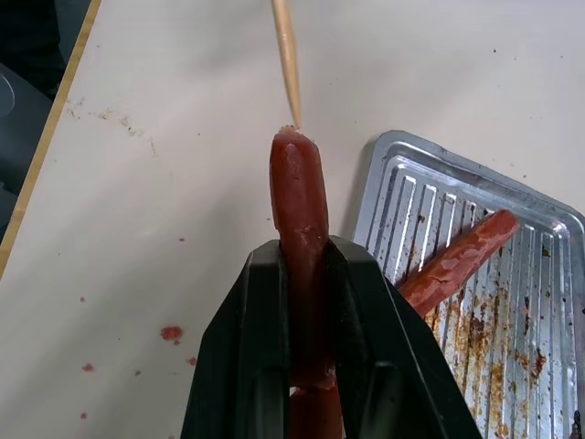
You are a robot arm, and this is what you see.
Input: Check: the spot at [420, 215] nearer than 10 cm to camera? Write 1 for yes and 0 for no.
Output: 0
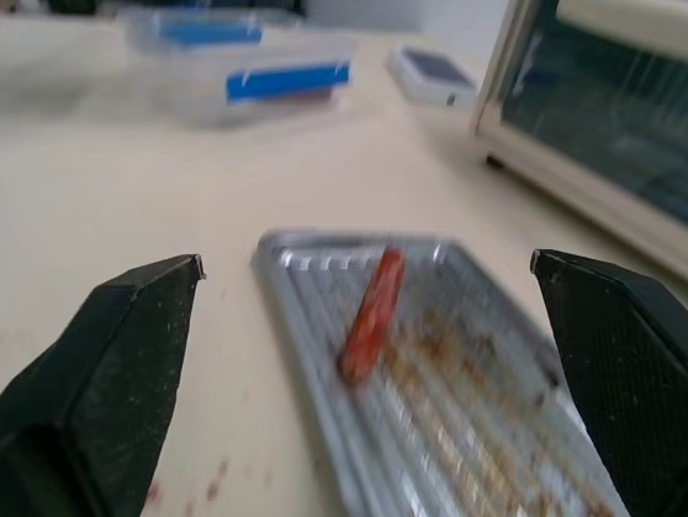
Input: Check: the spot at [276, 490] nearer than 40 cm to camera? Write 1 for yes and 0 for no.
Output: 1
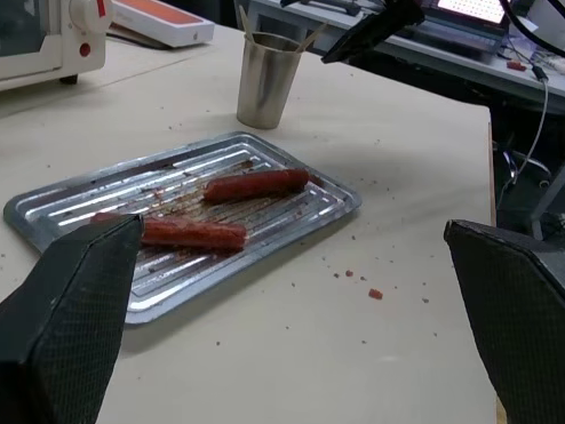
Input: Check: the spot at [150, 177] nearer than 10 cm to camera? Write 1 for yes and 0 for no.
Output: 0
